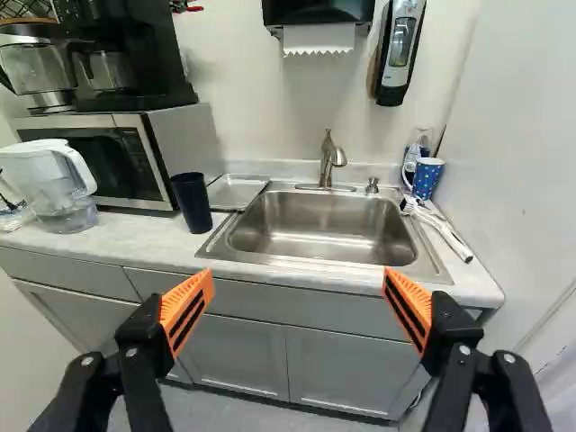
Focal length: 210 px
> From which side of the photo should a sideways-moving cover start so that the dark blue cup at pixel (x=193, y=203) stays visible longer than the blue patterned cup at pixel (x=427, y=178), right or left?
Right
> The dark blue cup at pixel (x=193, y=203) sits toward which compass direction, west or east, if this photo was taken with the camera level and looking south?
East
